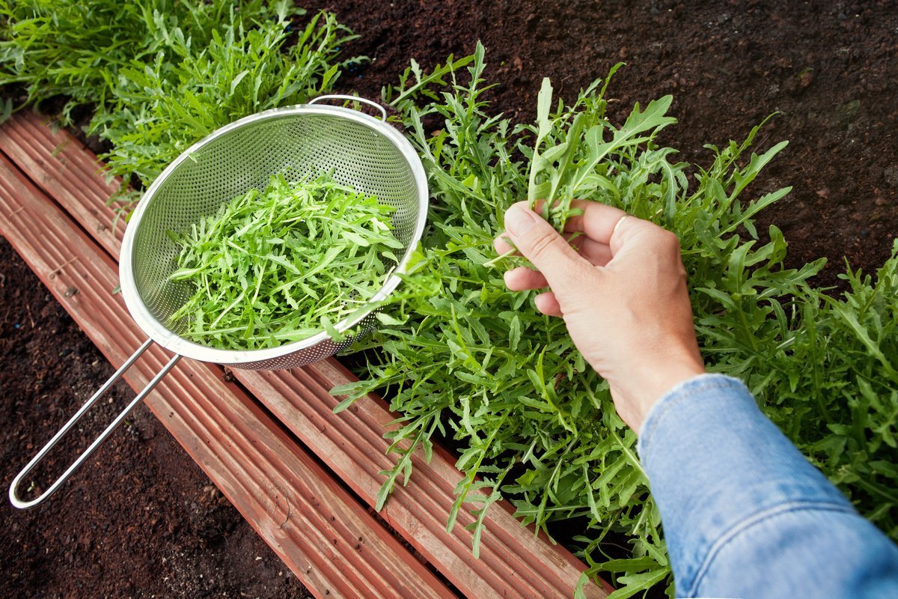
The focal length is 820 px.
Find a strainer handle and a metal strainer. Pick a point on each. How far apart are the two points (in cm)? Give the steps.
Strainer handle: pixel (97, 440), depth ~ 52.5 cm
Metal strainer: pixel (232, 178), depth ~ 68.5 cm
Offset across the image ~ 19.6 cm
Depth offset = 68.5 - 52.5 = 16.0 cm
Straight-line distance = sqrt(offset across the image**2 + depth offset**2) = sqrt(19.6**2 + 16.0**2) = 25.3 cm
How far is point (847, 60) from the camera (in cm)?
68.7
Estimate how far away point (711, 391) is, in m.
0.375
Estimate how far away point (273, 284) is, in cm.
61.3
